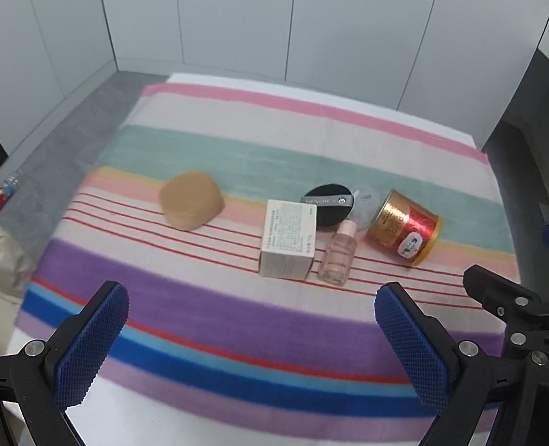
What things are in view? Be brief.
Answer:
Round tan object, white block, small clear bottle with pinkish contents, black oval object, clear item, can, striped cloth, gripper
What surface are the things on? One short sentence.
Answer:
They are on a table or similar flat surface covered with a striped cloth.
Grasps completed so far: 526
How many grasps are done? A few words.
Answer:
526 grasps
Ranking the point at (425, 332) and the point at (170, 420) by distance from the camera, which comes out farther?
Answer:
the point at (170, 420)
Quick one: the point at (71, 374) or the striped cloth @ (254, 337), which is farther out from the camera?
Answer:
the striped cloth @ (254, 337)
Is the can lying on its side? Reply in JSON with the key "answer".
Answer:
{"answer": "yes"}
